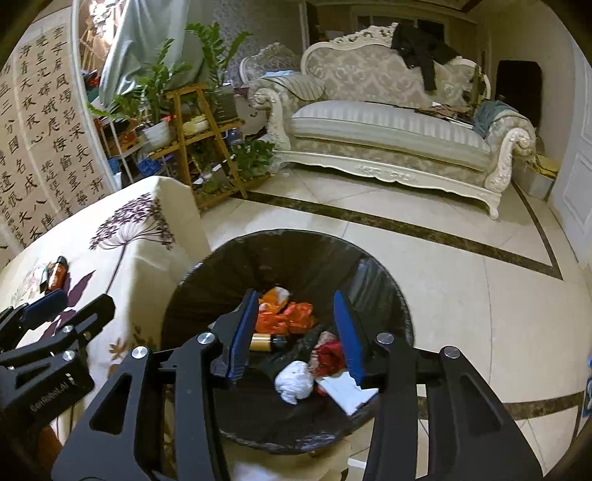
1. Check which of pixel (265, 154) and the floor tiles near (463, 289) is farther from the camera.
Pixel (265, 154) is further away.
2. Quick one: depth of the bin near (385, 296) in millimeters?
I'd estimate 242 mm.
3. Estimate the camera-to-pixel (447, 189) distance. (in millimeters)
Estimated at 1161 mm.
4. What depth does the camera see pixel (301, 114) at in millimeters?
The depth is 1276 mm.
